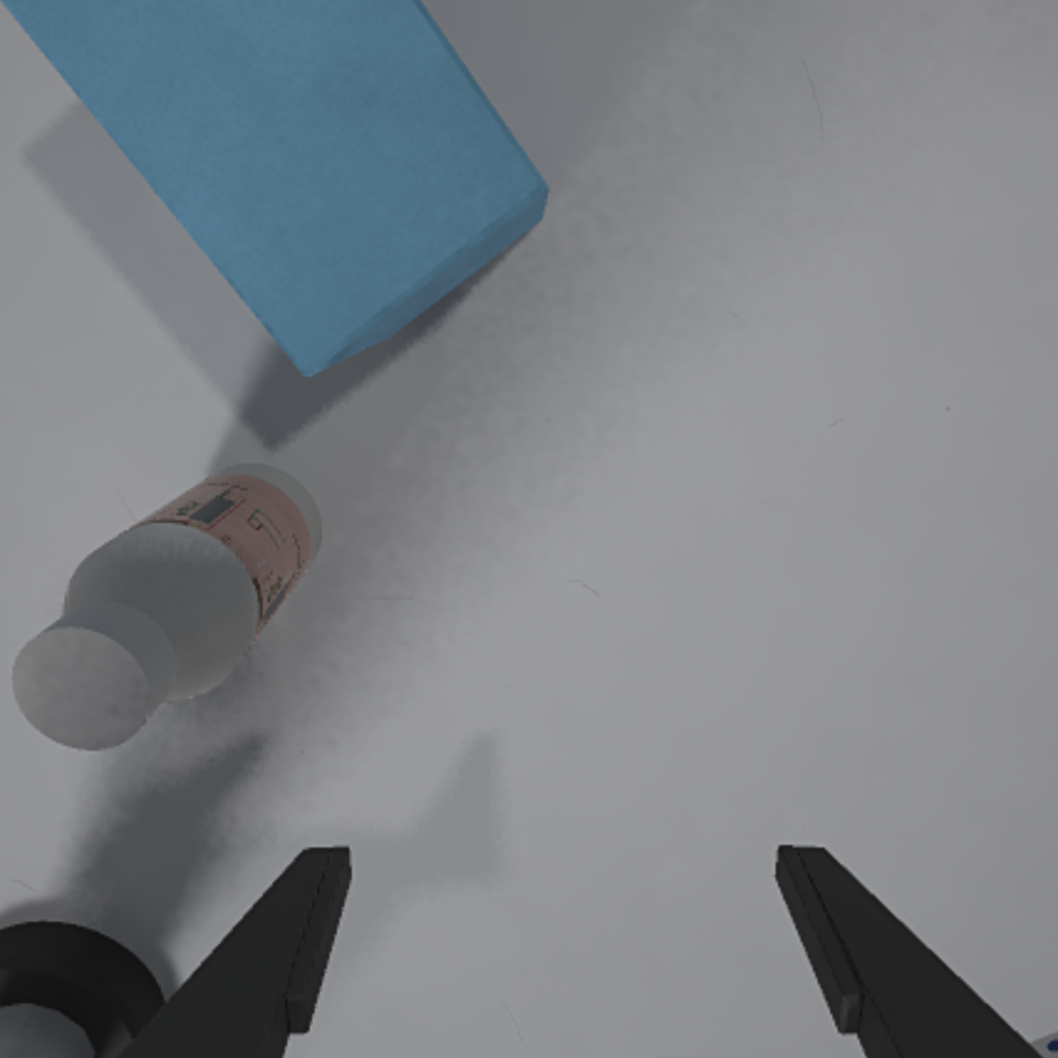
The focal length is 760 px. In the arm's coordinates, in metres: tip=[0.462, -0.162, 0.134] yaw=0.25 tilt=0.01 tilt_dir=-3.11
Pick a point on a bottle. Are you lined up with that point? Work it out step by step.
Bottle: pixel (167, 605)
Going straight down, the gripper lands at: (545, 514)
Offset right in the picture ≈ -0.091 m
Offset up in the picture ≈ 0.008 m (measured parallel to the ground, though from here the point appears below the landing spot)
Picture right, in the arm's axes = (cos(yaw), sin(yaw)) = (cos(0.25), sin(0.25)) = (0.969, 0.247)
Picture up, in the arm's axes = (-sin(yaw), cos(yaw)) = (-0.247, 0.969)
Move = offset right · picture right + offset up · picture up = -0.091 · (0.969, 0.247) + 0.008 · (-0.247, 0.969) = (-0.090, -0.015) m
Target = tip + move = (0.462, -0.162) + (-0.090, -0.015) = (0.372, -0.177) m
Length of the move = √((-0.090)² + (-0.015)²) = 0.091 m
Lined up (within 0.02 m)? 0.091 ≥ 0.02, so no
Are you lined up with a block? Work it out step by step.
Block: pixel (263, 87)
Going straight down, the gripper lands at: (545, 514)
Offset right in the picture ≈ -0.054 m
Offset up in the picture ≈ 0.117 m
Picture right, in the arm's axes = (cos(yaw), sin(yaw)) = (cos(0.25), sin(0.25)) = (0.969, 0.247)
Picture up, in the arm's axes = (-sin(yaw), cos(yaw)) = (-0.247, 0.969)
Move = offset right · picture right + offset up · picture up = -0.054 · (0.969, 0.247) + 0.117 · (-0.247, 0.969) = (-0.081, 0.100) m
Target = tip + move = (0.462, -0.162) + (-0.081, 0.100) = (0.381, -0.062) m
Length of the move = √((-0.081)² + 0.100²) = 0.129 m
Lined up (within 0.02 m)? 0.129 ≥ 0.02, so no
